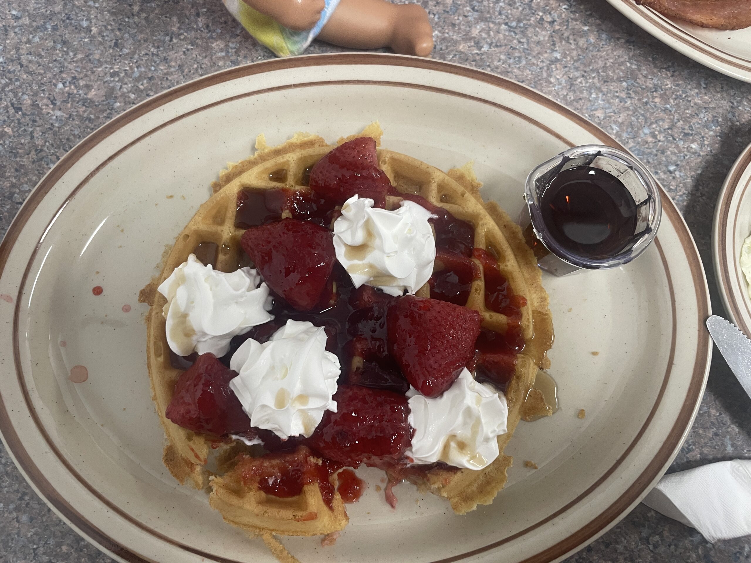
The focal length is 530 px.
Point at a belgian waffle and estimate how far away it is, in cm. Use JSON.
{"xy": [233, 255], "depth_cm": 24.4}
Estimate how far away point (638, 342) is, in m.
0.267
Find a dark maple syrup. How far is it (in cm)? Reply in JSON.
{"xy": [589, 212], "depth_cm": 24.9}
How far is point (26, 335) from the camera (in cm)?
25.9
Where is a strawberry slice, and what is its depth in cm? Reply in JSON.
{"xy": [363, 427], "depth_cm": 20.8}
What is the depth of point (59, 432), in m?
0.252
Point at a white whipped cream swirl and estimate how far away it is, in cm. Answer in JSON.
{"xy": [287, 380], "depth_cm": 20.6}
